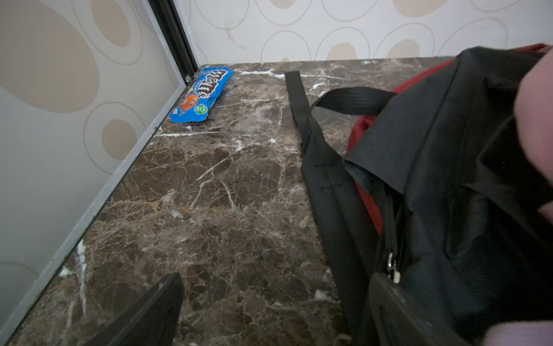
> how much left or right till im lined up with the black backpack seen at (464, 179)
[mm]
Right by 120 millimetres.
> Teleop question: on the wrist feed, do I drive up or down to aim at the black backpack seen at (464, 179)?
Up.
> The black backpack seen at (464, 179): still ahead of the fingertips after they advance 20 millimetres in the direction they face? True or false?
True.
